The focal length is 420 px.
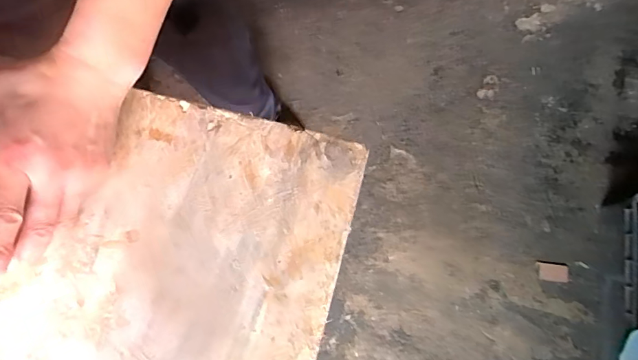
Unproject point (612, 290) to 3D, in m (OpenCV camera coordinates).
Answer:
(0.710, 0.266, 1.003)

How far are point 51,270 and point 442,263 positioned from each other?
3.078 feet

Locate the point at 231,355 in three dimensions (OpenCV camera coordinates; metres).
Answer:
(-0.073, 0.146, 0.350)

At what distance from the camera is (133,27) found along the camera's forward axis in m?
0.315

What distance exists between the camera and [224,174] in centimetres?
37.1

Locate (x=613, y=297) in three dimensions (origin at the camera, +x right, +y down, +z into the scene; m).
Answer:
(0.710, 0.283, 1.001)

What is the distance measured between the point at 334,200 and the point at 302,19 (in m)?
1.003

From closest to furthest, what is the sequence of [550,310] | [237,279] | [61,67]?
1. [61,67]
2. [237,279]
3. [550,310]

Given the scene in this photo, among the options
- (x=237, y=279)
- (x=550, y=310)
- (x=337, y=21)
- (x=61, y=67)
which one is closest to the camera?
(x=61, y=67)

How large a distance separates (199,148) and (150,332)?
0.162 meters

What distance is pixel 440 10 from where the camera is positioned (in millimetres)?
1243

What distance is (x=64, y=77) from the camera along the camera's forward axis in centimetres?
30.6

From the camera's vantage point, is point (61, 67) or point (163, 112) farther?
point (163, 112)

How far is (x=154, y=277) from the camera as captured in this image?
36.2cm

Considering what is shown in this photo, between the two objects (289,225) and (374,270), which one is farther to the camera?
(374,270)

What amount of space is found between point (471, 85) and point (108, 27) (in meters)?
1.044

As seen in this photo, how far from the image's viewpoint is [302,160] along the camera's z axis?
37.0 centimetres

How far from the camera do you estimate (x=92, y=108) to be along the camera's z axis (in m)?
0.322

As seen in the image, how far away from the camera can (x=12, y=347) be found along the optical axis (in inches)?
14.21

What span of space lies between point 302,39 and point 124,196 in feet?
3.156

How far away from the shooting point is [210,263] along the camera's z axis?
361 millimetres

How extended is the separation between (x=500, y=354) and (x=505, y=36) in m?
0.867

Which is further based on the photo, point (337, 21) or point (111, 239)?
point (337, 21)
